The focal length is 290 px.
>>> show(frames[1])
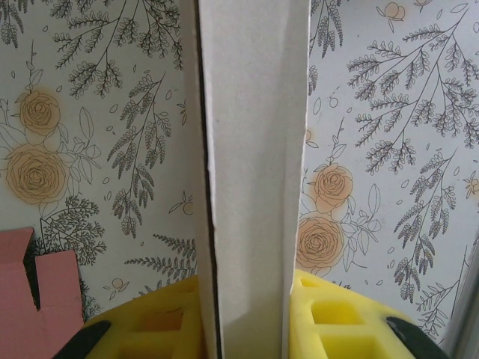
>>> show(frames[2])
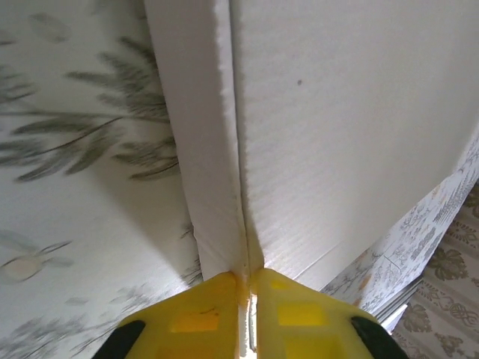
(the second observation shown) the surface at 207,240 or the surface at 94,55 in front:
the surface at 94,55
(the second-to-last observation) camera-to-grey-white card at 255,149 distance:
61 millimetres
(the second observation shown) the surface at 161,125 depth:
81 millimetres
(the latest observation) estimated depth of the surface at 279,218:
93 millimetres
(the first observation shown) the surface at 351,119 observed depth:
194 millimetres
